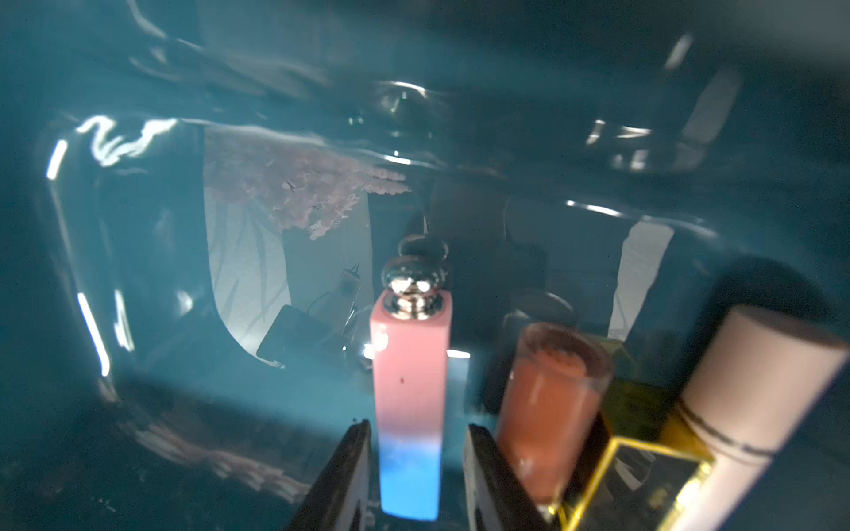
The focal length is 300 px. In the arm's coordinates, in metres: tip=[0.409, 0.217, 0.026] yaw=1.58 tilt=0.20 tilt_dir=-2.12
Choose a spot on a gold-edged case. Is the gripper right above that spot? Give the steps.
Gold-edged case: pixel (643, 468)
Going straight down, the gripper lands at: (416, 438)
Error right in the picture ≈ 0.058 m
Error up in the picture ≈ 0.012 m, ignoring height (the point only appears below the landing spot because of the viewpoint)
Picture right, in the arm's axes = (cos(yaw), sin(yaw)) = (cos(1.58), sin(1.58)) = (-0.009, 1.000)
Picture up, in the arm's axes = (-sin(yaw), cos(yaw)) = (-1.000, -0.009)
Move = error right · picture right + error up · picture up = 0.058 · (-0.009, 1.000) + 0.012 · (-1.000, -0.009) = (-0.013, 0.058) m
Target = tip + move = (0.409, 0.217) + (-0.013, 0.058) = (0.396, 0.275) m
Length of the move = √((-0.013)² + 0.058²) = 0.059 m
Lined up (within 0.02 m)? 0.059 ≥ 0.02, so no
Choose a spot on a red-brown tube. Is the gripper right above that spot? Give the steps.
Red-brown tube: pixel (551, 404)
Going straight down, the gripper lands at: (416, 438)
Error right in the picture ≈ 0.035 m
Error up in the picture ≈ 0.025 m
Picture right, in the arm's axes = (cos(yaw), sin(yaw)) = (cos(1.58), sin(1.58)) = (-0.009, 1.000)
Picture up, in the arm's axes = (-sin(yaw), cos(yaw)) = (-1.000, -0.009)
Move = error right · picture right + error up · picture up = 0.035 · (-0.009, 1.000) + 0.025 · (-1.000, -0.009) = (-0.025, 0.035) m
Target = tip + move = (0.409, 0.217) + (-0.025, 0.035) = (0.384, 0.252) m
Length of the move = √((-0.025)² + 0.035²) = 0.043 m
Lined up (within 0.02 m)? 0.043 ≥ 0.02, so no
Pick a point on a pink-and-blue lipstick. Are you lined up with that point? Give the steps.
Pink-and-blue lipstick: pixel (410, 395)
Going straight down, the gripper lands at: (416, 438)
Error right in the picture ≈ 0.000 m
Error up in the picture ≈ 0.023 m
Picture right, in the arm's axes = (cos(yaw), sin(yaw)) = (cos(1.58), sin(1.58)) = (-0.009, 1.000)
Picture up, in the arm's axes = (-sin(yaw), cos(yaw)) = (-1.000, -0.009)
Move = error right · picture right + error up · picture up = 0.000 · (-0.009, 1.000) + 0.023 · (-1.000, -0.009) = (-0.023, 0.000) m
Target = tip + move = (0.409, 0.217) + (-0.023, 0.000) = (0.386, 0.217) m
Length of the move = √((-0.023)² + 0.000²) = 0.023 m
Lined up (within 0.02 m)? 0.023 ≥ 0.02, so no
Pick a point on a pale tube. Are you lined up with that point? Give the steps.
Pale tube: pixel (754, 390)
Going straight down, the gripper lands at: (416, 438)
Error right in the picture ≈ 0.077 m
Error up in the picture ≈ 0.033 m
Picture right, in the arm's axes = (cos(yaw), sin(yaw)) = (cos(1.58), sin(1.58)) = (-0.009, 1.000)
Picture up, in the arm's axes = (-sin(yaw), cos(yaw)) = (-1.000, -0.009)
Move = error right · picture right + error up · picture up = 0.077 · (-0.009, 1.000) + 0.033 · (-1.000, -0.009) = (-0.034, 0.077) m
Target = tip + move = (0.409, 0.217) + (-0.034, 0.077) = (0.375, 0.294) m
Length of the move = √((-0.034)² + 0.077²) = 0.084 m
Lined up (within 0.02 m)? 0.084 ≥ 0.02, so no
